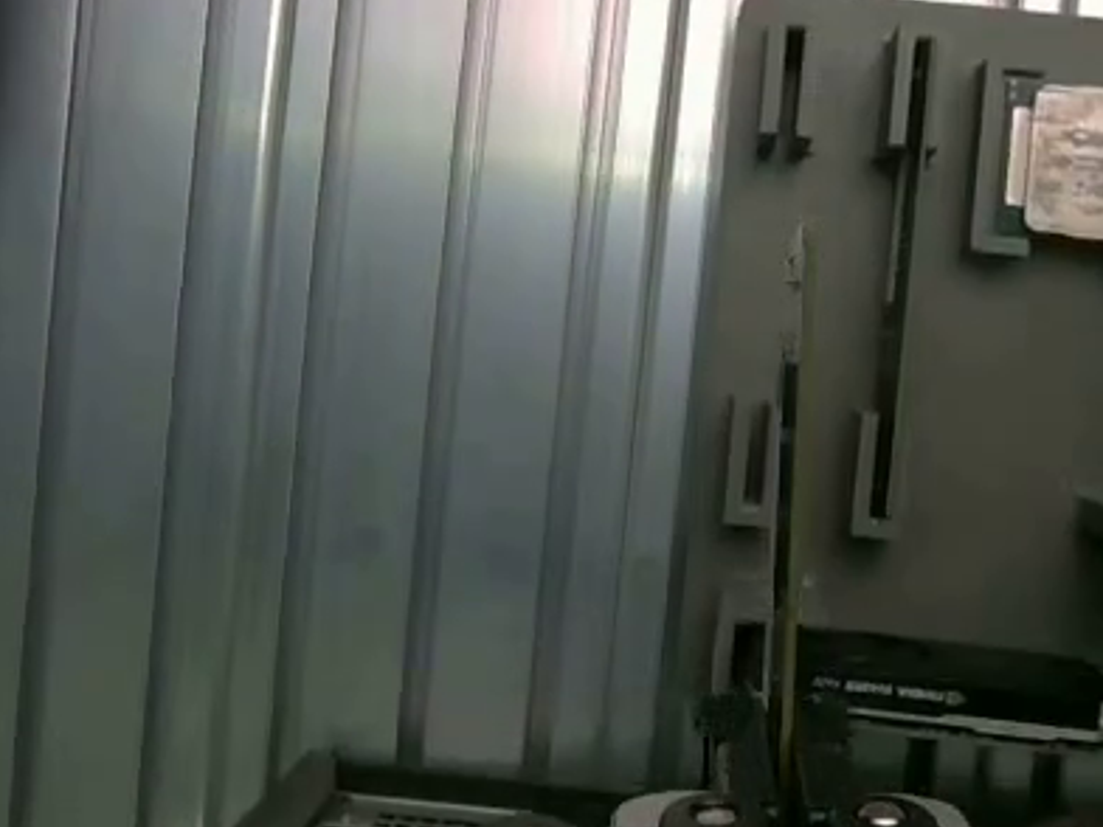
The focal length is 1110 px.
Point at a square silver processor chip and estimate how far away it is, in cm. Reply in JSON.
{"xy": [1095, 150], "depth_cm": 32.0}
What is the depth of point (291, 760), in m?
0.339
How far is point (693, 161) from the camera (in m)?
0.339
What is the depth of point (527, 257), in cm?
33.9
